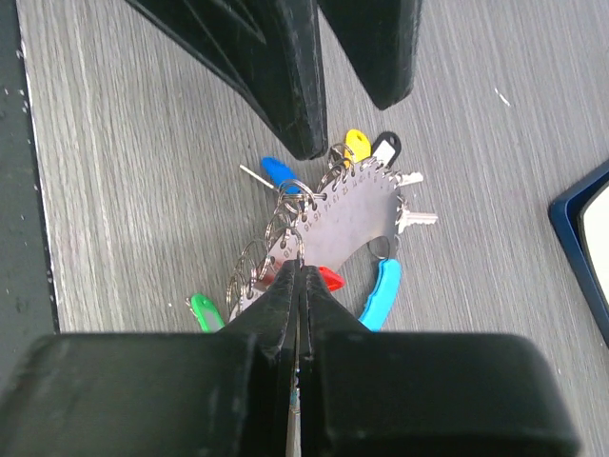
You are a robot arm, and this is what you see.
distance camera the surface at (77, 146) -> Roughly 0.215 meters
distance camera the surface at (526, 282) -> Roughly 0.328 meters
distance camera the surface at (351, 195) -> Roughly 0.240 meters
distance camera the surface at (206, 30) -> Roughly 0.102 meters
